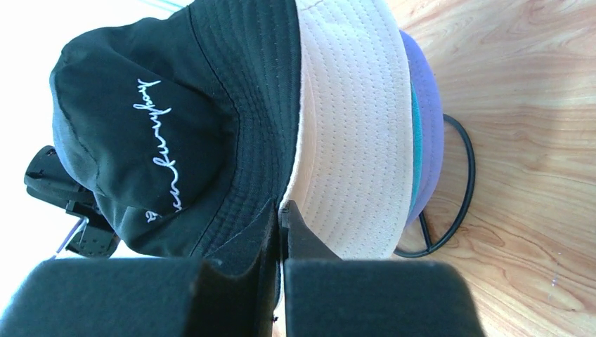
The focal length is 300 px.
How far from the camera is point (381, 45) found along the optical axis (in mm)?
155

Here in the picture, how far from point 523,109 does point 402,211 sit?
0.137m

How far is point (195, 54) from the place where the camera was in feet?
0.591

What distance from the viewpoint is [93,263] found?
0.111 feet

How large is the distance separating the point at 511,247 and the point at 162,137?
0.229 metres

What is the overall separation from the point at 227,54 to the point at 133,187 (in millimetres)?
93

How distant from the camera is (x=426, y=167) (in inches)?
6.31

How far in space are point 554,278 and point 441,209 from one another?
98mm

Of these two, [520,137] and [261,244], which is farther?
[520,137]

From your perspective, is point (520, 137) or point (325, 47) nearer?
point (325, 47)

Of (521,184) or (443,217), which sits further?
(443,217)

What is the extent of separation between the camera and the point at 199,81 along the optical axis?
0.594ft

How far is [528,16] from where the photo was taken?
0.728ft

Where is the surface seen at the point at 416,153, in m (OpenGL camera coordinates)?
(0.061, 0.007, -0.151)

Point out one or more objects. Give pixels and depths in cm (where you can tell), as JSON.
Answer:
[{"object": "black wire stand", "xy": [471, 174]}, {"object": "teal hat", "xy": [417, 140], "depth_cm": 15.1}, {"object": "lavender hat", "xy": [430, 126], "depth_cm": 16.1}]

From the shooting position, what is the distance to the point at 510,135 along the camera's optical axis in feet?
0.703

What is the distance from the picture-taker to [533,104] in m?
0.204

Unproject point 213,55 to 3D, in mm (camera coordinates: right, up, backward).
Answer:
(-48, 66, -177)
